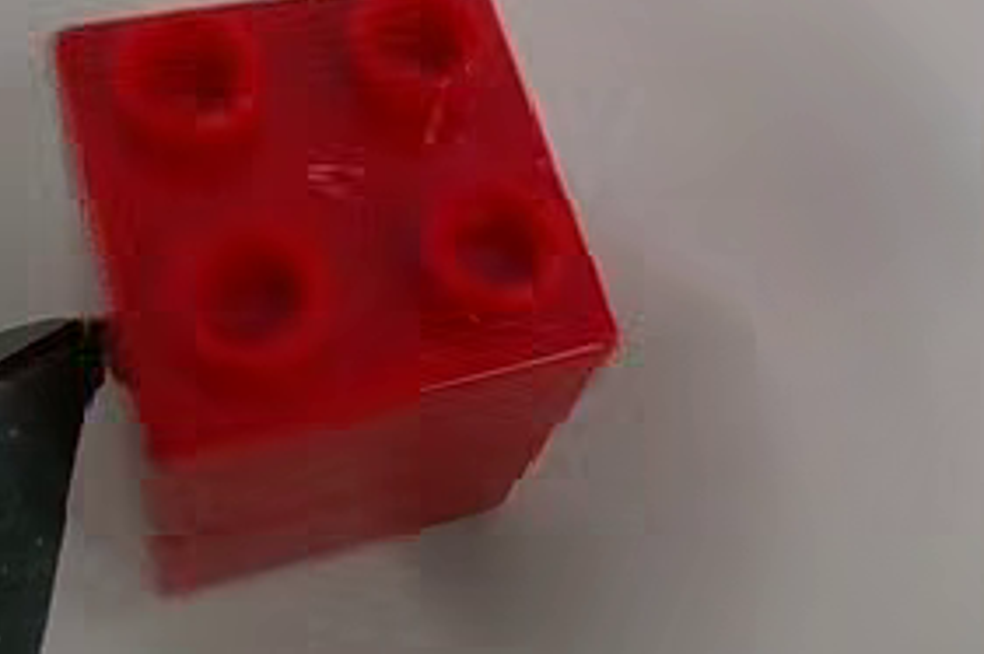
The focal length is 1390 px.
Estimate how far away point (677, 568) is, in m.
0.122
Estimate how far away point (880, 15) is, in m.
0.153
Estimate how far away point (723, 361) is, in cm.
12.9
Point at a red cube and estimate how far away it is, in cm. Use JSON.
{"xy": [365, 323], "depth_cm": 9.5}
